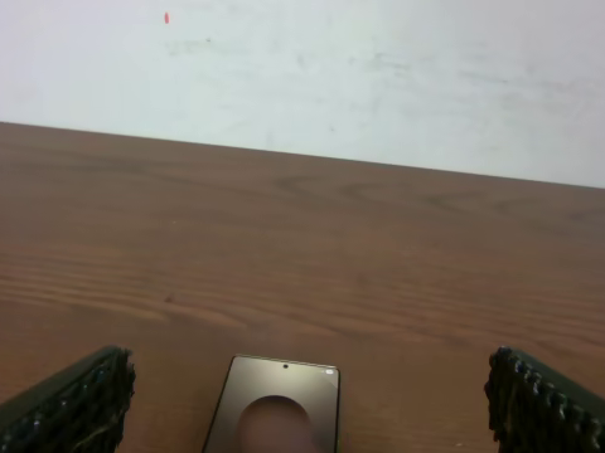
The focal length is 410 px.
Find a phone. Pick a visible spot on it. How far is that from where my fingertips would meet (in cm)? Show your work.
Where the fingertips would meet: at (310, 371), depth: about 9.5 cm
Phone: at (276, 415), depth: about 25.7 cm
Ahead = object depth - fingertip depth = 25.7 - 9.5 = 16.2 cm
Right of the fingertips: about -2.3 cm
Down from the fingertips: about 8.6 cm
Straight-line distance = sqrt(ahead^2 + right^2 + down^2) = sqrt(16.2^2 + (-2.3)^2 + 8.6^2) = 18.5 cm
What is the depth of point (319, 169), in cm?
57.3
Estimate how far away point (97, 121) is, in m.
0.586
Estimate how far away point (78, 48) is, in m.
0.534
